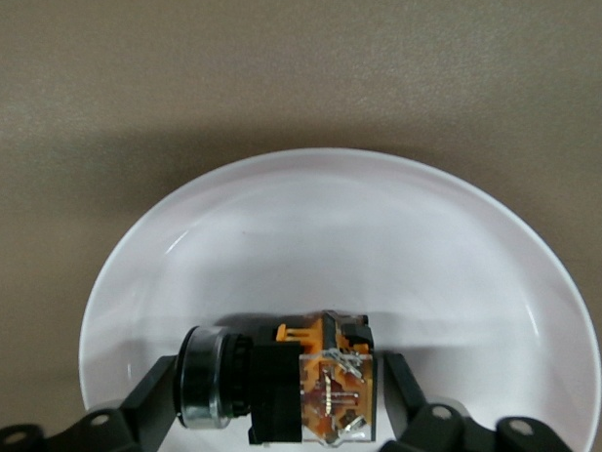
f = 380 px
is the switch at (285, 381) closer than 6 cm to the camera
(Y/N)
N
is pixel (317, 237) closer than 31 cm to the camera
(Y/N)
Y
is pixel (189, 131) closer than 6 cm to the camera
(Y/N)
N
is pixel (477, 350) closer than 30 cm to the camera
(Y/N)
Y
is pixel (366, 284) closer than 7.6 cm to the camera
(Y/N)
N
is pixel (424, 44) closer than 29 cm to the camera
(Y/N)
Y
